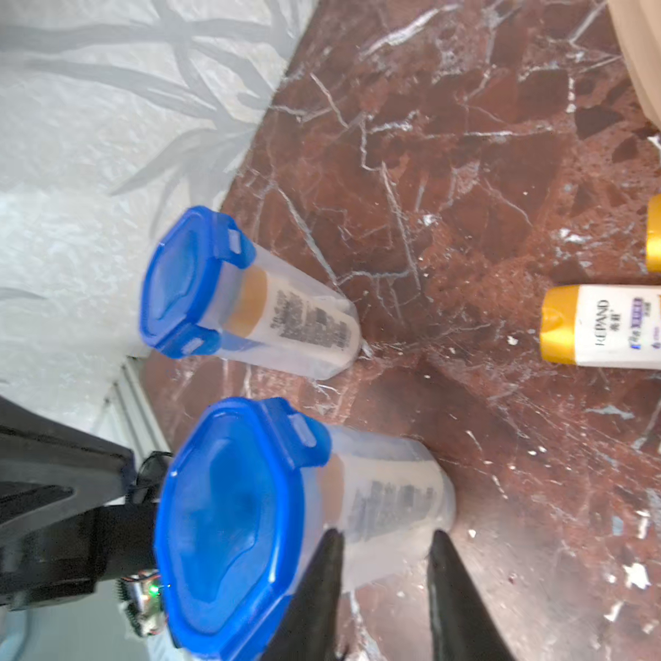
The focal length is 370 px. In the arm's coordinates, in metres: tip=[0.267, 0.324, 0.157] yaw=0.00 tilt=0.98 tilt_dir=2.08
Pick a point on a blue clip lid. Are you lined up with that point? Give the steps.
Blue clip lid: at (204, 242)
Going straight down, the gripper lands at: (540, 508)
Offset right in the picture ≈ -0.128 m
Offset up in the picture ≈ 0.132 m
Picture right, in the arm's axes = (cos(yaw), sin(yaw)) = (cos(0.00), sin(0.00)) = (1.000, 0.000)
Picture up, in the arm's axes = (-sin(yaw), cos(yaw)) = (0.000, 1.000)
Move = offset right × picture right + offset up × picture up = -0.128 × (1.000, 0.000) + 0.132 × (0.000, 1.000) = (-0.128, 0.132) m
Goal = tip + move = (0.267, 0.324) + (-0.128, 0.132) = (0.139, 0.456) m
Length of the move = √((-0.128)² + 0.132²) = 0.184 m
Lined up (within 0.02 m)? 0.184 ≥ 0.02, so no
